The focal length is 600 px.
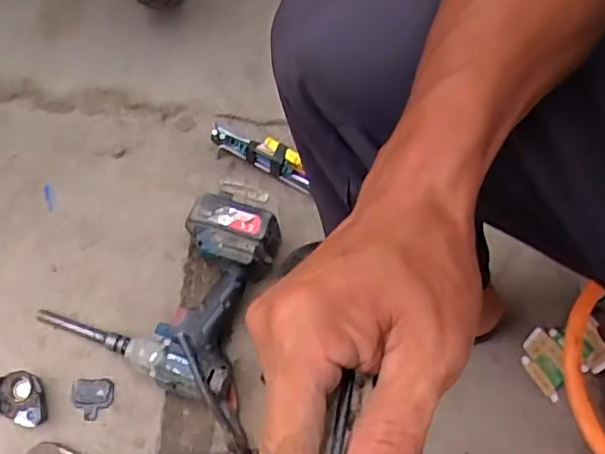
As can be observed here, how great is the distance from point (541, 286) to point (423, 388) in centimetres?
62.3

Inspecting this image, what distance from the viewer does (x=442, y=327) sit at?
0.704 feet

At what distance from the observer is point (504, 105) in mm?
290

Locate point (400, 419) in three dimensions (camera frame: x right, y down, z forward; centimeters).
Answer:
(3.3, 6.5, 20.7)

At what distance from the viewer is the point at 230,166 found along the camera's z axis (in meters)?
0.87

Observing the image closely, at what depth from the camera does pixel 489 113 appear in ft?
0.90

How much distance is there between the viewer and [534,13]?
302 mm

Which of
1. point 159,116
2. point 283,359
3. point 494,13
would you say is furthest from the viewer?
point 159,116

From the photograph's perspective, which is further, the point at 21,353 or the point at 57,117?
the point at 57,117

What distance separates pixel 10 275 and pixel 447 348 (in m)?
0.71

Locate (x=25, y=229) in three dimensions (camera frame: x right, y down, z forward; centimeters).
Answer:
(-37.4, 0.3, 79.5)

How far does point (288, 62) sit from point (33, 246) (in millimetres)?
557

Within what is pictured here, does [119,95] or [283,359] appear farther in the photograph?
[119,95]

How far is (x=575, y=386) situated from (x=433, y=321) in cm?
55.0

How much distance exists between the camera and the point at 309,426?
0.687 ft

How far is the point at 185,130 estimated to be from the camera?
87.9 cm

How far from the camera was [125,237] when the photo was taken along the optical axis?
0.81 m

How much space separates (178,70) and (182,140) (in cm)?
19.0

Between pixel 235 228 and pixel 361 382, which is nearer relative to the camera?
pixel 361 382

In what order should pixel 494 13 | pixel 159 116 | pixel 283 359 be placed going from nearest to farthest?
pixel 283 359, pixel 494 13, pixel 159 116

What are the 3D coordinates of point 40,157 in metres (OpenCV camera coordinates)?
(-0.370, -0.098, 0.831)

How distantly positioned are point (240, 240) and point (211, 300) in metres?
0.08

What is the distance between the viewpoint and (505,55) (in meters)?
0.29
